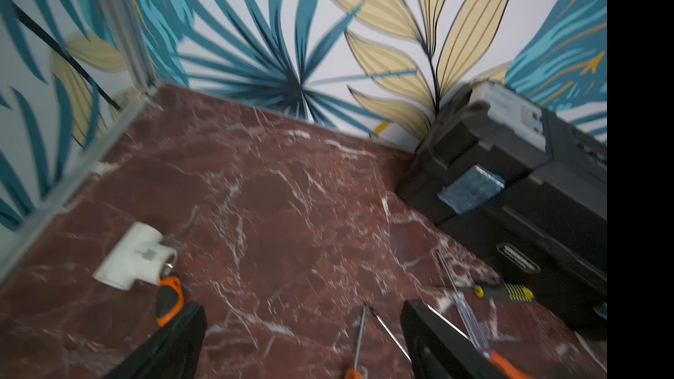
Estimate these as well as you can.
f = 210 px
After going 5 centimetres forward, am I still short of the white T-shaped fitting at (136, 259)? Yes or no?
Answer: yes
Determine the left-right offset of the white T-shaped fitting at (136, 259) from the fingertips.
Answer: Maybe 17.8 centimetres left.
